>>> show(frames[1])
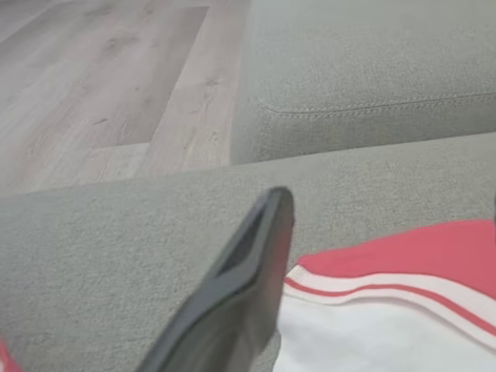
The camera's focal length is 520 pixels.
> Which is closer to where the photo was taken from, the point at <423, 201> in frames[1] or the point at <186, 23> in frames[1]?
The point at <423, 201> in frames[1]
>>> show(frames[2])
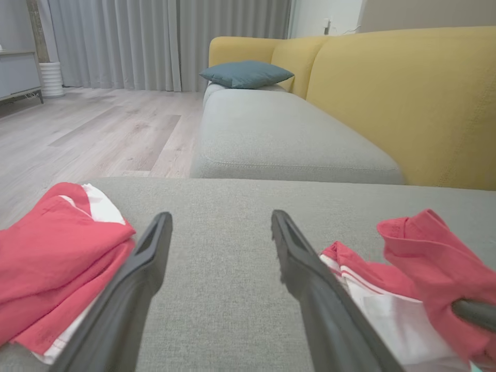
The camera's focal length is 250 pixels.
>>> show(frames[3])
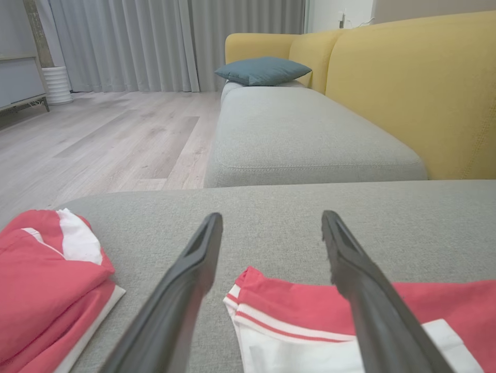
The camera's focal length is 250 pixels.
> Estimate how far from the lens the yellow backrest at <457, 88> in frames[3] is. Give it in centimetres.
Roughly 55.2 centimeters
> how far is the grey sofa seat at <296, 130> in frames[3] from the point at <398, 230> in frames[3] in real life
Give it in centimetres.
Roughly 46.1 centimeters
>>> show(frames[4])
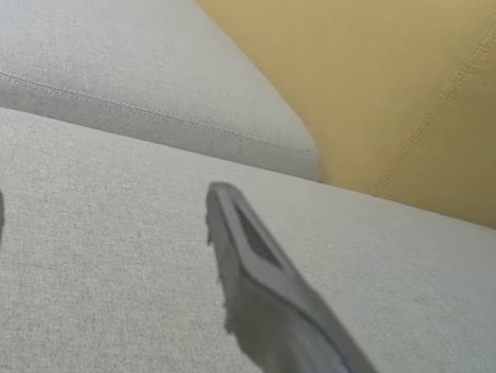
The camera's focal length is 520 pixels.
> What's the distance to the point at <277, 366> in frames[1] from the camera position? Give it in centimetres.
Roughly 21.7 centimeters
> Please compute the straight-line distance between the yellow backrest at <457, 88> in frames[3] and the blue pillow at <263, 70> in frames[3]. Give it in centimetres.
Roughly 119.8 centimeters
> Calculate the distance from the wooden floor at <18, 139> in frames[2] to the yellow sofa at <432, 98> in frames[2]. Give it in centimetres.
Roughly 215.3 centimeters
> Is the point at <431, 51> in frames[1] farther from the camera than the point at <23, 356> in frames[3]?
Yes
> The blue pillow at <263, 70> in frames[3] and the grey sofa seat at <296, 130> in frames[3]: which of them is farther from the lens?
The blue pillow
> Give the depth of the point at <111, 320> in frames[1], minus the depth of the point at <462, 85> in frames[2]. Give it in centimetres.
-33.8 centimeters
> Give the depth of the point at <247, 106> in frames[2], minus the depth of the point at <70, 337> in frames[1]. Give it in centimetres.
80.0 centimeters
